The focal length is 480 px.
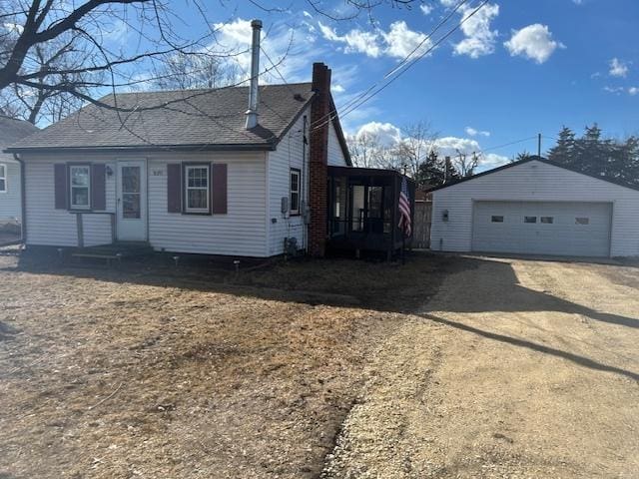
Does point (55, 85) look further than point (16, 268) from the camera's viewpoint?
No

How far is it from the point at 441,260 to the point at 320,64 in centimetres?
733

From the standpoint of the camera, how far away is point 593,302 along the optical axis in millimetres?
8898

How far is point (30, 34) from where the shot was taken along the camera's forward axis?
5.54 metres

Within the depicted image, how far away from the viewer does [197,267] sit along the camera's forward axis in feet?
38.3

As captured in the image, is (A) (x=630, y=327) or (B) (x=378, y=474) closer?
(B) (x=378, y=474)

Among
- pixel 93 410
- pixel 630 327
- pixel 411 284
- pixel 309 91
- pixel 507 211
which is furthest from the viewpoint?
pixel 507 211

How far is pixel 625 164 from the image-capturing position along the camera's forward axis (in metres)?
45.3

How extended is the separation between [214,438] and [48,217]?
1298cm

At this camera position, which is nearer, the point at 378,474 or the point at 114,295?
the point at 378,474

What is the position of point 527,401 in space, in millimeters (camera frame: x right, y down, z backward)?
(1823, 1421, -4164)

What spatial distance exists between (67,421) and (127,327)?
276 centimetres

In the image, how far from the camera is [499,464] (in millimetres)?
3113

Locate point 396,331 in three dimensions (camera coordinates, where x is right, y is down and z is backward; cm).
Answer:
(106, 126, -649)

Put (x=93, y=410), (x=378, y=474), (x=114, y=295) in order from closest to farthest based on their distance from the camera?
(x=378, y=474) → (x=93, y=410) → (x=114, y=295)

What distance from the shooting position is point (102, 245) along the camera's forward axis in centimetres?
1287

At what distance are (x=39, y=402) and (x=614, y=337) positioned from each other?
6699 millimetres

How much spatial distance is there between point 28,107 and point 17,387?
582 cm

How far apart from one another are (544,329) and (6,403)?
6388 mm

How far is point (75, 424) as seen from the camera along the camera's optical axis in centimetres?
347

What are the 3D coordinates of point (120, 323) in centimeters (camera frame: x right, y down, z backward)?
(-268, 114, -640)

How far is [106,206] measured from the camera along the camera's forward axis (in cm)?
1330

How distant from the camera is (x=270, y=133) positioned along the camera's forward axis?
1198cm
